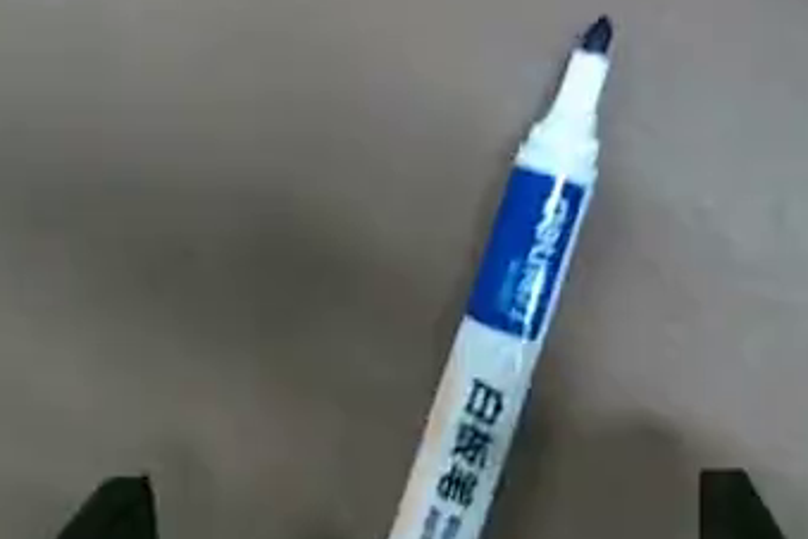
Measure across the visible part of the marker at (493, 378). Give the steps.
Physical span ≈ 1.5 cm
Endpoints: (446, 363), (528, 389)
Span in the image = sqrt((528 - 446)^2 + (389 - 363)^2) = 86 px
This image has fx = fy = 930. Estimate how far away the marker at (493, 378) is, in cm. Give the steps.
Depth = focal length * physical span / span in the image = 930 * 1.5 / 86 = 16.2 cm
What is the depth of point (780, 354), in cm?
16.6
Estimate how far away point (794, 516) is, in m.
0.164
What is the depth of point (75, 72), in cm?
18.0
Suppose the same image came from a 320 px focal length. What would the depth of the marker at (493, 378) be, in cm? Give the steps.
Depth = focal length * physical span / span in the image = 320 * 1.5 / 86 = 5.6 cm
